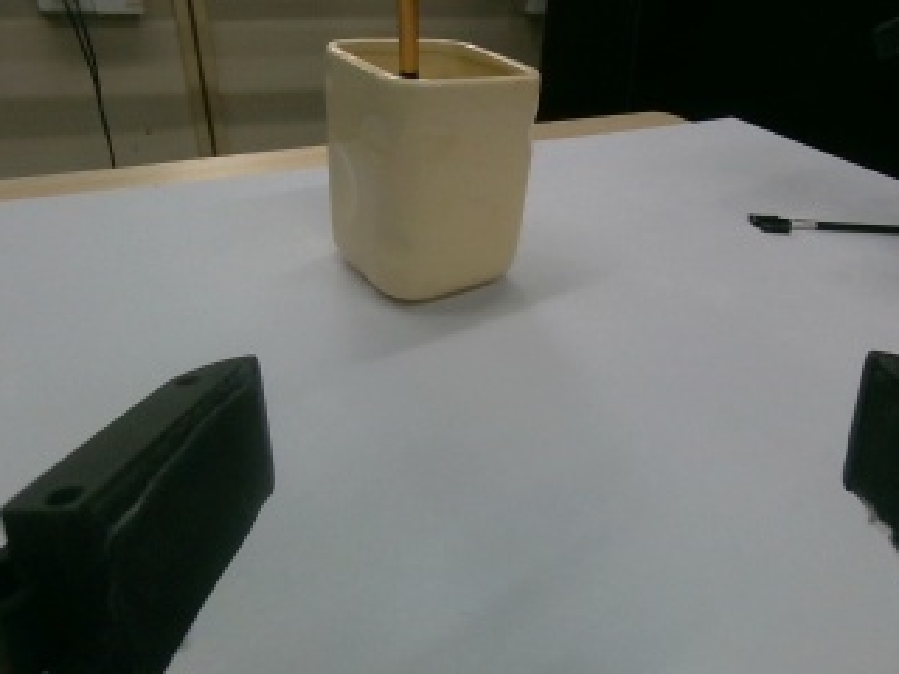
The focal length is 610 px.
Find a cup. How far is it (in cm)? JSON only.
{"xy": [431, 169], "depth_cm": 26.5}
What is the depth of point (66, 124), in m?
1.200
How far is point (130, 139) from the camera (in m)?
1.290
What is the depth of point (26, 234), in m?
0.328
